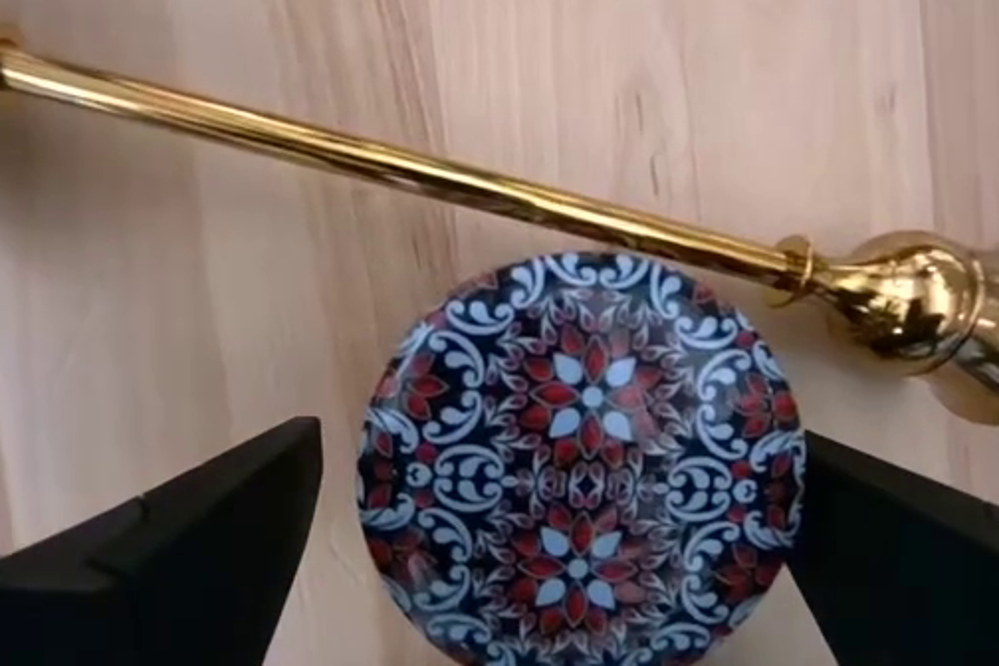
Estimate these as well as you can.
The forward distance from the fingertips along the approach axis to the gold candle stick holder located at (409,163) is 0.6 cm.
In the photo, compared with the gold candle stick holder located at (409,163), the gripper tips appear lower.
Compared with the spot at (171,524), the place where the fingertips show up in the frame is higher.
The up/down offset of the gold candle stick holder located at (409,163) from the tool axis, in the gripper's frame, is 4.6 cm up.
